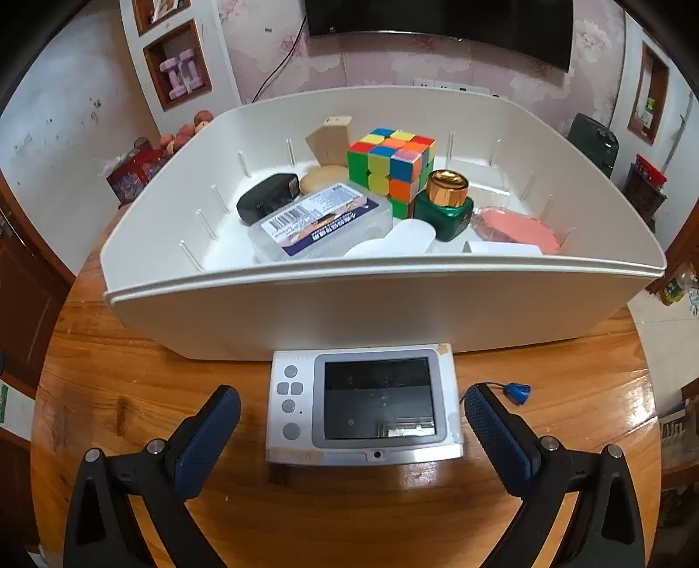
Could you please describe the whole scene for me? A large white bin holding assorted small items sits on a table, with a pale device with a dark screen in front of it. Two dark gripper fingers reach in from the bottom of the view. Behind the bin is a room with a flowery wall and a large dark screen.
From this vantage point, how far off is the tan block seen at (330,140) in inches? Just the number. 8.2
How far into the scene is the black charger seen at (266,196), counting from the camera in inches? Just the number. 7.7
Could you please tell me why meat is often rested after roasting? Resting helps the meat keep its juices when it is sliced.
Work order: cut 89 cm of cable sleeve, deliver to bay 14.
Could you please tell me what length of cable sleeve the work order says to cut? The work order says to cut 89 cm of cable sleeve.
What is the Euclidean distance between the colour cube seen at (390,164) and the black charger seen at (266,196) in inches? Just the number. 3.9
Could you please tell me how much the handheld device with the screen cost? I can't tell its price.
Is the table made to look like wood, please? Yes, it is.
